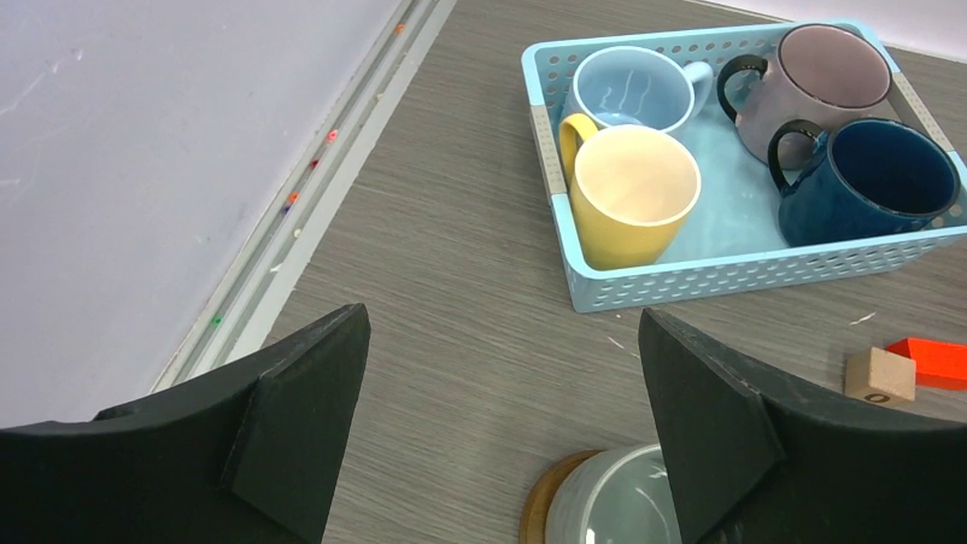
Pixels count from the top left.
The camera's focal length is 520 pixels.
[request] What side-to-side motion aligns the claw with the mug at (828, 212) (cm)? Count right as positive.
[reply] +23.0
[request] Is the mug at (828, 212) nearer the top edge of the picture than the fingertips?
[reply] yes
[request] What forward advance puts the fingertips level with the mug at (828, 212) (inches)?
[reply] 7.0
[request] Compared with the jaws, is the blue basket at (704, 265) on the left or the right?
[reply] right
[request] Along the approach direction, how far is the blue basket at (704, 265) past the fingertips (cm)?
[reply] 12.1
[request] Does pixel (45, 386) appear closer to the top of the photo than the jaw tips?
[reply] no
